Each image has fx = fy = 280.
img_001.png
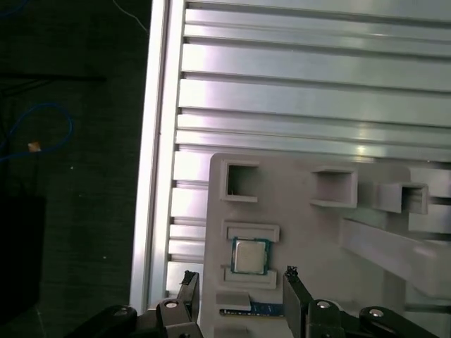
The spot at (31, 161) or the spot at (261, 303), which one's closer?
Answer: The spot at (261, 303).
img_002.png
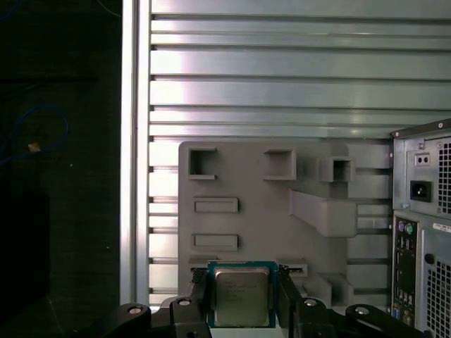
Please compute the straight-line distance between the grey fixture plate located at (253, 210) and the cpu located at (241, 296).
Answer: 21.5 centimeters.
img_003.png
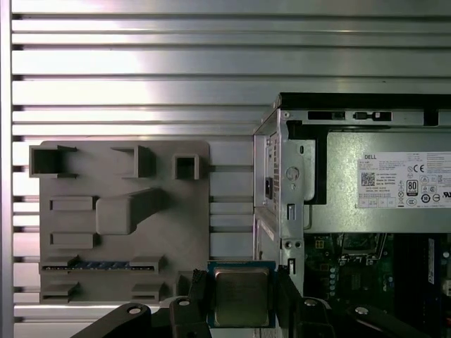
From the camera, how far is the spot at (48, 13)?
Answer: 36.2 centimeters.
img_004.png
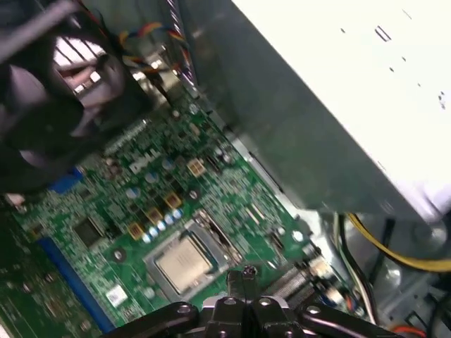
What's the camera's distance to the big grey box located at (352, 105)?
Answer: 8.5 centimeters.
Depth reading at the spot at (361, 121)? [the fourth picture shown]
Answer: 8.4 centimeters.
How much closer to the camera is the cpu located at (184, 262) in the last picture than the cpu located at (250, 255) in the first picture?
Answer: 6.9 centimeters.
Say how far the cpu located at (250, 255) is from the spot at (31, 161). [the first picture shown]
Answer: 120.3 centimeters.
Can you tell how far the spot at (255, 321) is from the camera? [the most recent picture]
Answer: 10.3 centimeters.
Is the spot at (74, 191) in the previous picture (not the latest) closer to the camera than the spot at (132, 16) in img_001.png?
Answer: Yes.
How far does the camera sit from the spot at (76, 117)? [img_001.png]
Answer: 115.2 centimeters.
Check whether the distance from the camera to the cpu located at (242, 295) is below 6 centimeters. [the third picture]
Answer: No.
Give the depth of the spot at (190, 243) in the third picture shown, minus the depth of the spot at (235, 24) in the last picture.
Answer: 26.1 centimeters.
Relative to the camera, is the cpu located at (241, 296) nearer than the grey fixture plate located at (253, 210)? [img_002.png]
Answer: Yes.
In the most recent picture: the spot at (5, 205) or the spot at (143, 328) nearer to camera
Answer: The spot at (143, 328).
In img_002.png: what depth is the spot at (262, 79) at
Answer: 36.4 centimeters.
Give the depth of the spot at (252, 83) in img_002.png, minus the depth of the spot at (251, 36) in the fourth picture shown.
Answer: 26.9 centimeters.
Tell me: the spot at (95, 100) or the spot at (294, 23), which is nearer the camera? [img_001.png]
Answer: The spot at (294, 23).
